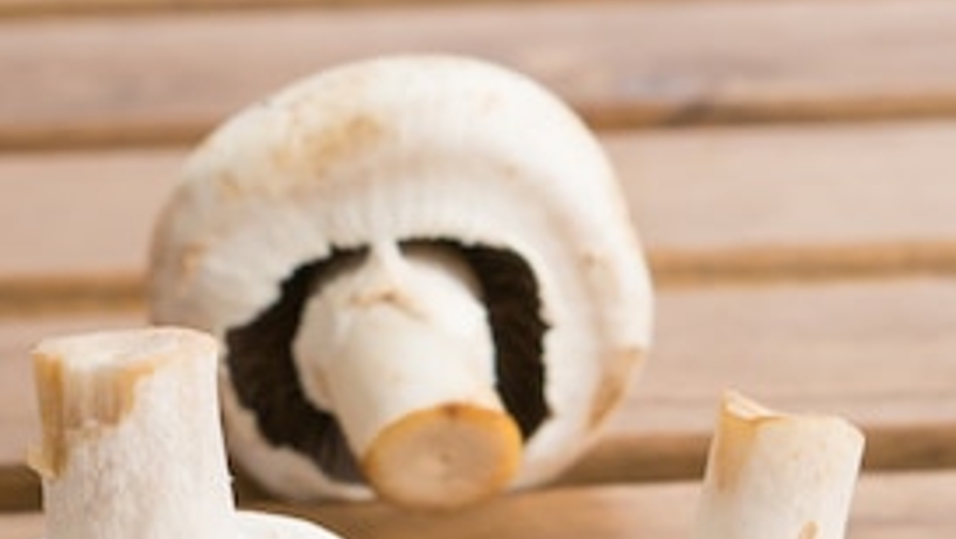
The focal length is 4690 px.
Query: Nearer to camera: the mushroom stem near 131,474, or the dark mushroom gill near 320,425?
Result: mushroom stem
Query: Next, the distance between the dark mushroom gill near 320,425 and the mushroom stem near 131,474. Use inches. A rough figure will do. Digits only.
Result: 4
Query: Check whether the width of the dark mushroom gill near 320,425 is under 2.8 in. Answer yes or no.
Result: Yes.
